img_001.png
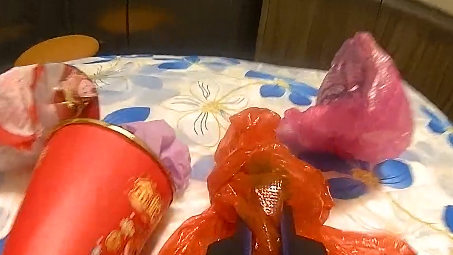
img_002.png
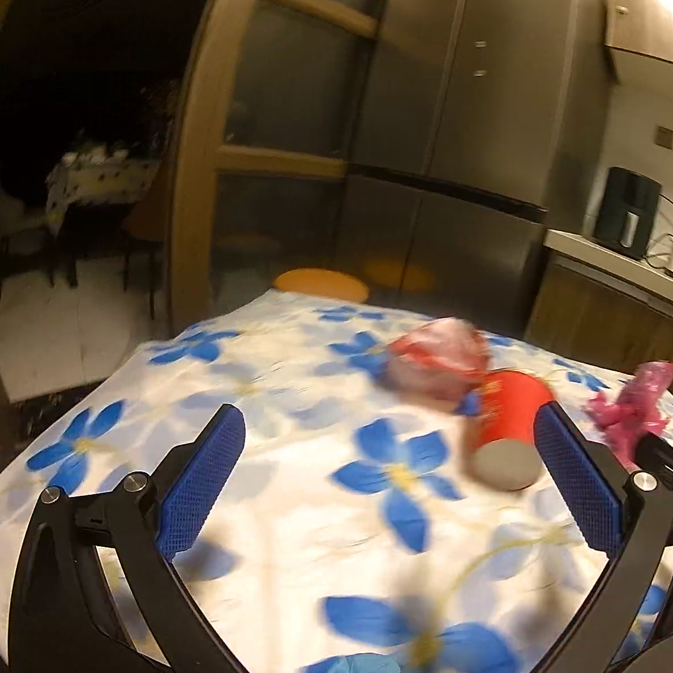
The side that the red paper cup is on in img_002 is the right.
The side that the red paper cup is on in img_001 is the left.
